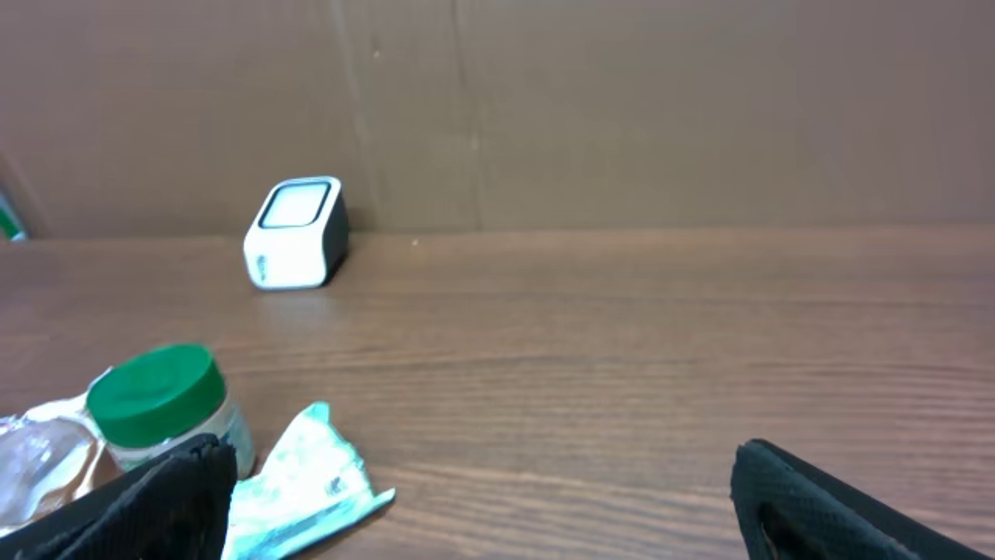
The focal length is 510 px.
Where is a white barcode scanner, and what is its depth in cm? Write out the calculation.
Pixel: (296, 246)
Edge pixels: (247, 232), (349, 232)
Apparent size = 349 − 247 = 102 px
Actual size ≈ 11.1 cm
Depth = focal length × actual size / apparent size = 510 × 11.1 / 102 = 55.5 cm
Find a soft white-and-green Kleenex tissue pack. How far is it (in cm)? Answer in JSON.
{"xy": [308, 497], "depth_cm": 27.5}
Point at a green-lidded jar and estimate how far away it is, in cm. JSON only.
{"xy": [160, 402], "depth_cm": 26.9}
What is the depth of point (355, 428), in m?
0.356
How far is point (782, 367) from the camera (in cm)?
36.4
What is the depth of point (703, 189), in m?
0.574
